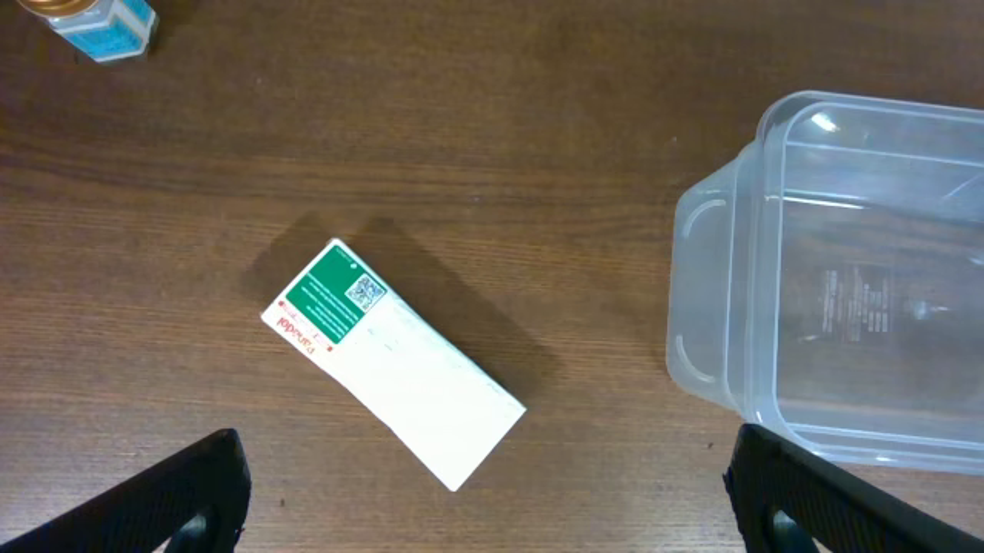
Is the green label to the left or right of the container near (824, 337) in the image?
left
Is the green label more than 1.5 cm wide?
Yep
